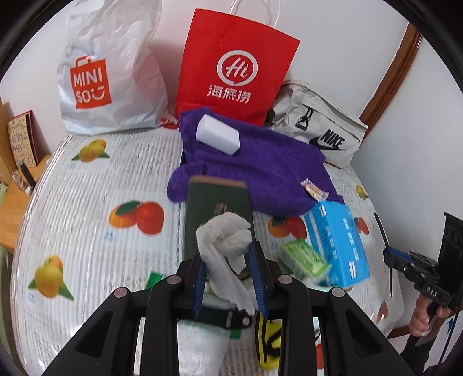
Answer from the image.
Which has more distance from the camera: the bench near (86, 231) or the beige Nike pouch?
=> The beige Nike pouch
From the camera, how far is the blue tissue pack (cm)?
=> About 23.7 centimeters
Can you tell how far the white Miniso plastic bag near (110, 75) is from the camera (cm)?
=> About 17.9 centimeters
nearer the camera? the white foam block or the crumpled white cloth
=> The crumpled white cloth
Is the small green packet nearer to the camera than the red paper bag near (234, 69), or the other way round?
=> The small green packet
